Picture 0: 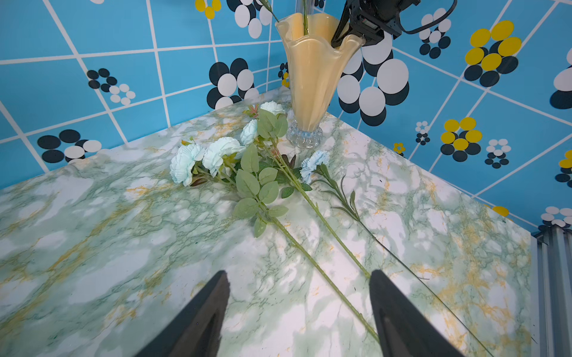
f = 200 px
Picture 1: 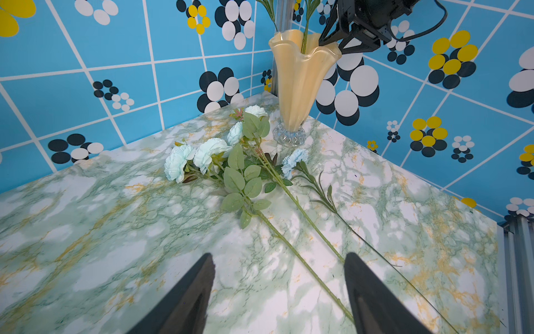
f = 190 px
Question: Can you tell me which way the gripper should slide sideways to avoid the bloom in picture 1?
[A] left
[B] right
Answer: B

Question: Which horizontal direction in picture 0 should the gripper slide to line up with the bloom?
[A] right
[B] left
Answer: B

